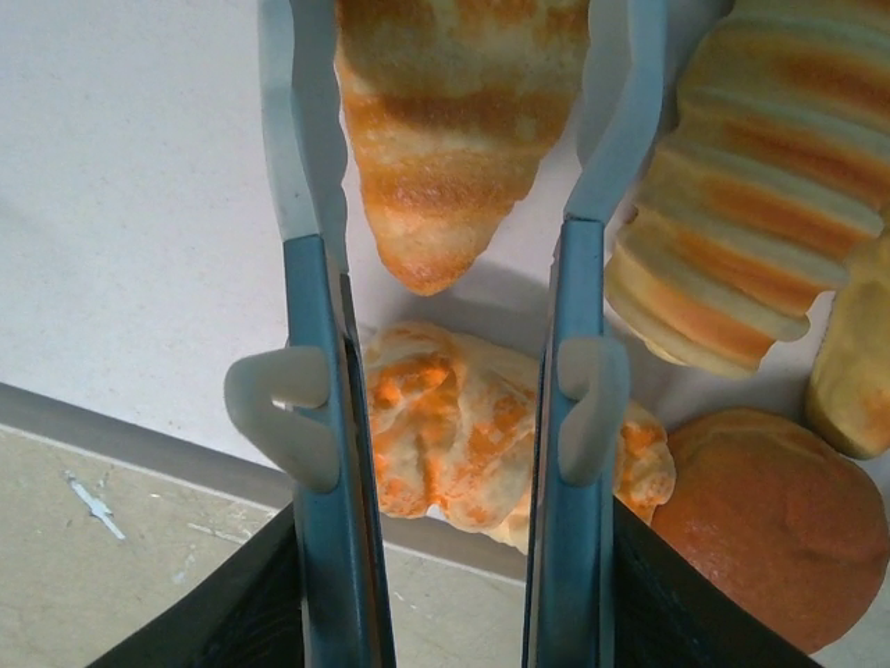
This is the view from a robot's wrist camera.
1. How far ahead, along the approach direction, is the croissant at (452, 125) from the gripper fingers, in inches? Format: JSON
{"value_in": 2.6}
